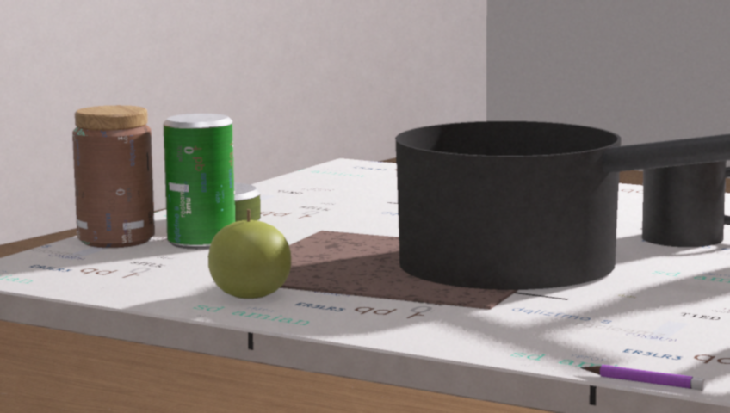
The distance from the pot at (x=520, y=200) to the pen at (x=648, y=377) is 0.9 feet.
In the real scene, the can at (x=198, y=178) and the jar at (x=113, y=176) are separated by 0.3 feet, point to point.
Going straight from pixel (x=154, y=154) to pixel (x=212, y=110) covers 1.0 feet.
A string stretched from pixel (x=182, y=329) to pixel (x=128, y=137) would measure 1.0 feet.
